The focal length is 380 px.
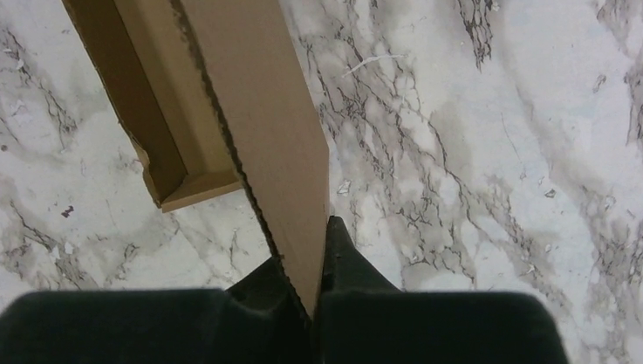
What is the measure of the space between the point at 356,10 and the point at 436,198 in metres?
0.132

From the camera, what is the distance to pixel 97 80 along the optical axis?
0.235 m

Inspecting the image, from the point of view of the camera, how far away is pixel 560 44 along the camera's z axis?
0.232 m

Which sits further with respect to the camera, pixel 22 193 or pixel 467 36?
pixel 22 193

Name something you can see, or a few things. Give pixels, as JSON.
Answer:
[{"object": "paper box", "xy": [255, 94]}]

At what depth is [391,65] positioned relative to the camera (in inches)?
9.21

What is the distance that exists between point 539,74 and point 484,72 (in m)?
0.037

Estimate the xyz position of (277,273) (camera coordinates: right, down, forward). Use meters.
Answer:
(-0.010, 0.021, 0.087)

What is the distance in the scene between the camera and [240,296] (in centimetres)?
7.2

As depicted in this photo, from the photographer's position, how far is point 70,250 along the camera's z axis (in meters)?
0.263

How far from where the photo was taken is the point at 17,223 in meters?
0.258

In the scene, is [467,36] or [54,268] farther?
[54,268]

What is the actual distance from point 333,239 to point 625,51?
0.818 ft

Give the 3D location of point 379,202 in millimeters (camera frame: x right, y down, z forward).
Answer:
(39, 14, 257)

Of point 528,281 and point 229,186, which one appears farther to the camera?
point 528,281

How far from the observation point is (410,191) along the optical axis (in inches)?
10.03

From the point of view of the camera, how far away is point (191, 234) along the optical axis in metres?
0.261

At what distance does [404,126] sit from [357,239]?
0.275ft
